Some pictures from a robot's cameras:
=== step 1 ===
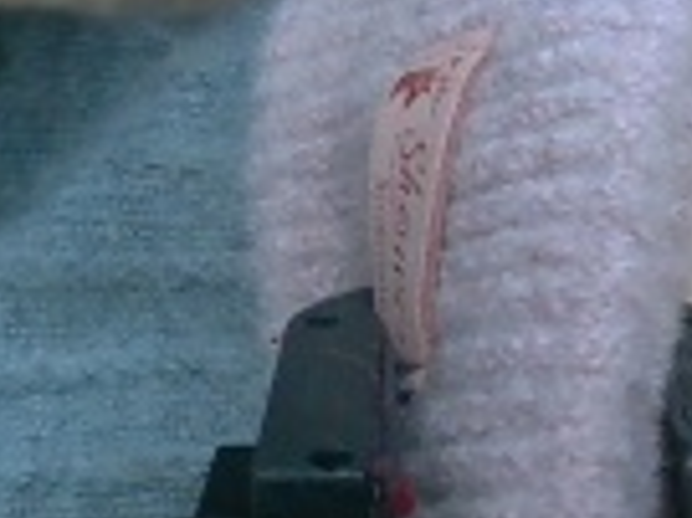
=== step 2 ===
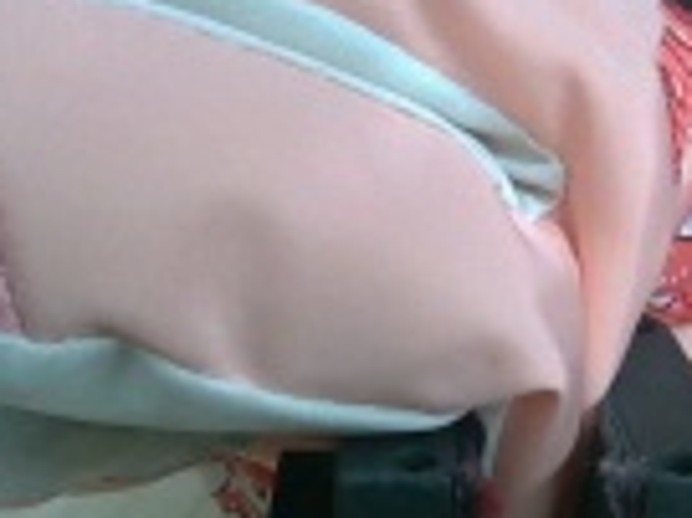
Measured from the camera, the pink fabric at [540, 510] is 9 cm away.
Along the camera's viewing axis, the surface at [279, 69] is 8 cm out.
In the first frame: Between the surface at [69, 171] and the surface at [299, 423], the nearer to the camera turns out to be the surface at [299, 423].
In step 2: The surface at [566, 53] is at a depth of 9 cm.
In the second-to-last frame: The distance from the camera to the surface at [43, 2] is 20 cm.
